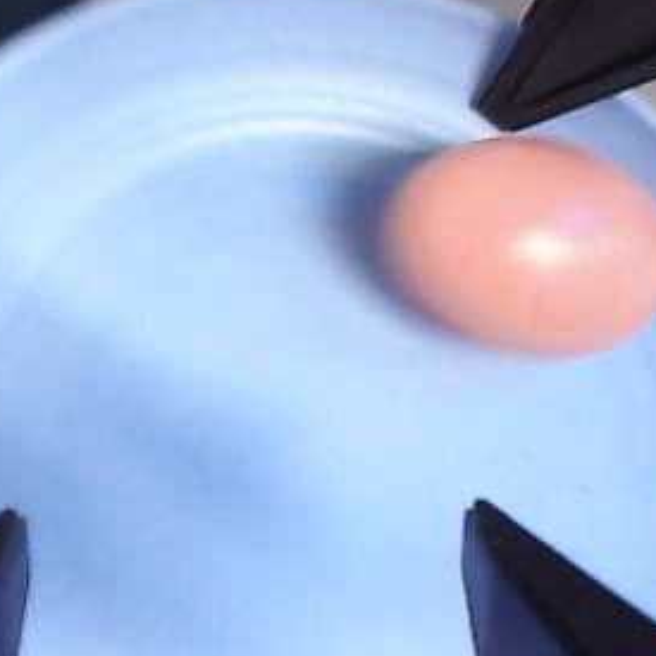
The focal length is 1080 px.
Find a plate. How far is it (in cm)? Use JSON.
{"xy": [101, 311], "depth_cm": 23.7}
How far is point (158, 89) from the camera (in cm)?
23.9
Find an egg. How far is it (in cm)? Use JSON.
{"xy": [530, 244], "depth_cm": 20.4}
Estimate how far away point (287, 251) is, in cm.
24.6
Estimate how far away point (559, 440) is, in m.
0.241
